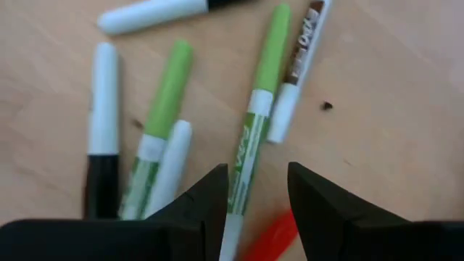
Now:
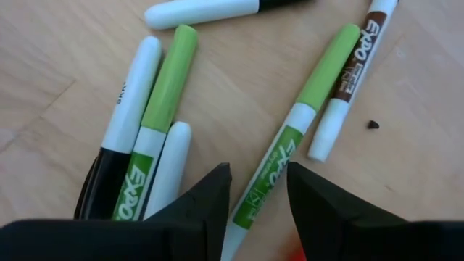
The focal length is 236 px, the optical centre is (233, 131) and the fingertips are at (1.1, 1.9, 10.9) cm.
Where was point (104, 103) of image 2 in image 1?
[74, 110]
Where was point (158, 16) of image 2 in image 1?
[113, 22]
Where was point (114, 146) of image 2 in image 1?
[101, 152]
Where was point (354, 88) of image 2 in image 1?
[300, 71]
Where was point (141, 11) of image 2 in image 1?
[94, 18]
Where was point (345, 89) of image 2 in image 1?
[291, 73]
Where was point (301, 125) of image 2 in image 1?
[262, 110]
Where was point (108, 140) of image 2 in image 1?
[93, 147]
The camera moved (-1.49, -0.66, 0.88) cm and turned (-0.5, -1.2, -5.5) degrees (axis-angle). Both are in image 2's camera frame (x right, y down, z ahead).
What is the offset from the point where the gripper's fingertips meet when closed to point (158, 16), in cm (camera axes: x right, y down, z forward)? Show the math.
Match in image 1: (113, 22)
Lens distortion: small
With the camera's turn undone = (113, 22) rotated by (0.5, 1.2, 5.5) degrees = (130, 10)
Shift in x = 130 - 158 = -28 px
Pixels from centre = 130 - 233 = -103 px
Depth = (focal length * move right - pixels from centre * move ahead) / shift = (236 * (-1.49) - (-103) * 0.88) / (-28) = (-351.64 - (-90.64)) / (-28) = -261 / (-28) = 9.3 cm
Right of the camera = (x - centre x) * depth / focal length = (158 - 233) * 9.3 / 236 = -3.0 cm
Down from the camera = (y - centre y) * depth / focal length = (16 - 131) * 9.3 / 236 = -4.5 cm
Offset = (right, down, depth) - fingertips = (-3.0, -4.5, 9.3) - (1.1, 1.9, 10.9) = (-4.1, -6.4, -1.6) cm
Would closing now pinch that exact spot? no
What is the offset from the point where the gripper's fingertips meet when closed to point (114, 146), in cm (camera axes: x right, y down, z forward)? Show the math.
Match in image 1: (101, 152)
Lens distortion: small
With the camera's turn undone = (101, 152) rotated by (0.5, 1.2, 5.5) degrees = (106, 137)
Shift in y = 137 - 146 = -9 px, too small to triangulate
Depth by eye ~ 9.1 cm
Right of the camera = (x - centre x) * depth / focal length = (114 - 233) * 9.1 / 236 = -4.6 cm
Down from the camera = (y - centre y) * depth / focal length = (146 - 131) * 9.1 / 236 = 0.6 cm
Offset = (right, down, depth) - fingertips = (-4.6, 0.6, 9.1) - (1.1, 1.9, 10.9) = (-5.7, -1.3, -1.8) cm
Would closing now pinch that exact spot? no
